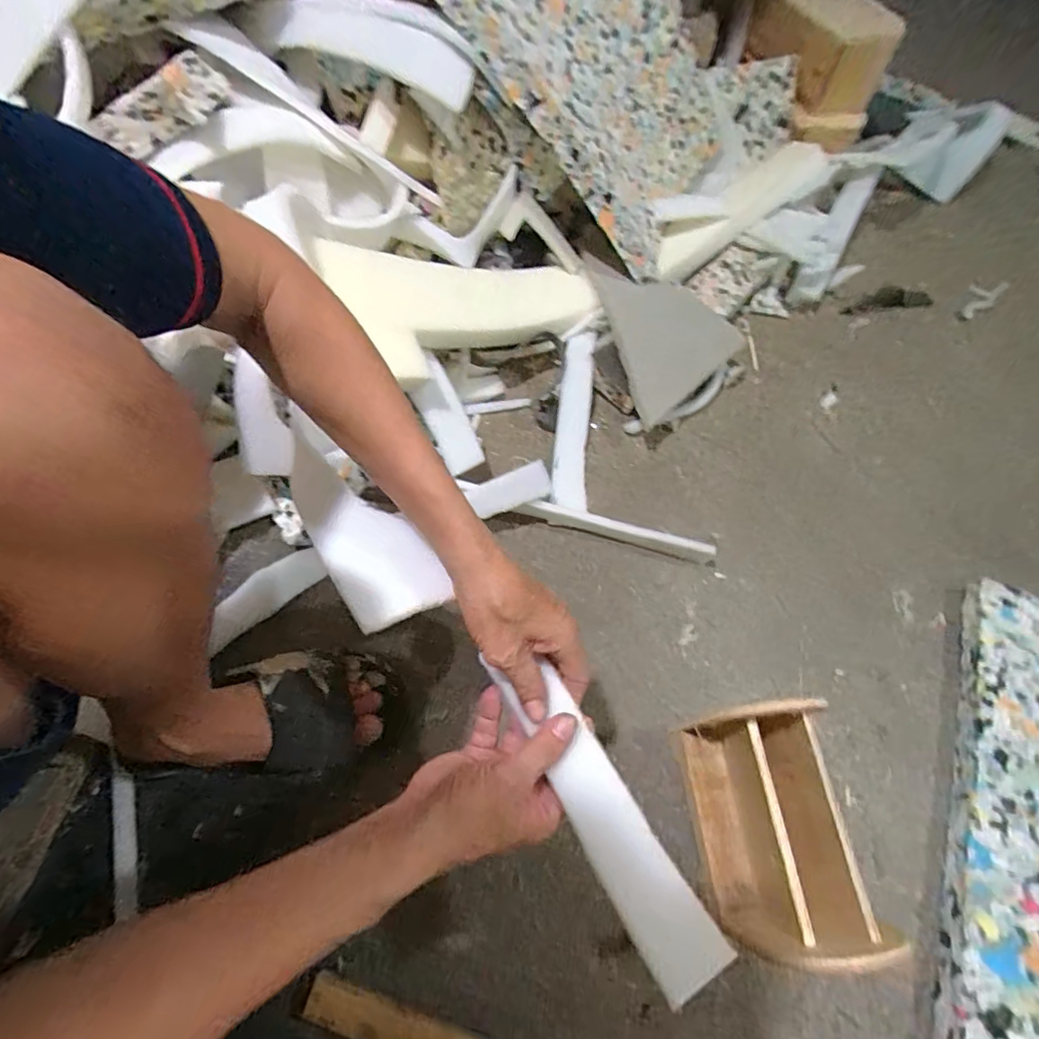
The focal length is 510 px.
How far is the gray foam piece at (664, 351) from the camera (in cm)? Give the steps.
Opposite edges: (586, 253), (650, 429)
True span ≈ 26.0 cm
Apparent span = sqrt((650 - 586)^2 + (429 - 253)^2) = 187 px
Distance = focal length * true span / apparent span = 510 * 26.0 / 187 = 70.9 cm
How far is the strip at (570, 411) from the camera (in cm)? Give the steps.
Opposite edges: (577, 334), (569, 510)
True span ≈ 24.0 cm
Apparent span = sqrt((577 - 569)^2 + (510 - 334)^2) = 176 px
Distance = focal length * true span / apparent span = 510 * 24.0 / 176 = 69.5 cm
